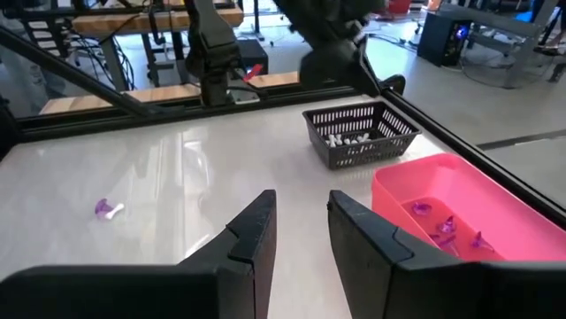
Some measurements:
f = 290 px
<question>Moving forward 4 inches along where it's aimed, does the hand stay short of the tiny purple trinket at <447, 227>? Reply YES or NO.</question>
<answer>YES</answer>
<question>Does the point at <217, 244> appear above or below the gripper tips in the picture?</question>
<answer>The point at <217, 244> appears below the gripper tips in the picture.</answer>
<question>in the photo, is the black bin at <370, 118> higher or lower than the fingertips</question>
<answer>In the photo, the black bin at <370, 118> appears higher than the fingertips.</answer>
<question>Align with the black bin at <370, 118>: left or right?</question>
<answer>Relative to the gripper, the black bin at <370, 118> is on the right.</answer>
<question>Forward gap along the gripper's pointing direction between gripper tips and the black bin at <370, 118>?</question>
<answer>Looking down the gripper's axis, the fingertips are behind the black bin at <370, 118> by 16.2 inches.</answer>
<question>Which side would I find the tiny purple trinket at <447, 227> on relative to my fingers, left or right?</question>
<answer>The tiny purple trinket at <447, 227> lies to the gripper's right.</answer>
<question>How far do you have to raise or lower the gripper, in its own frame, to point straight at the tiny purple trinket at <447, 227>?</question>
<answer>In the eye-in-hand camera, the up/down gap between the gripper's aim and the tiny purple trinket at <447, 227> is 5.6 inches down.</answer>
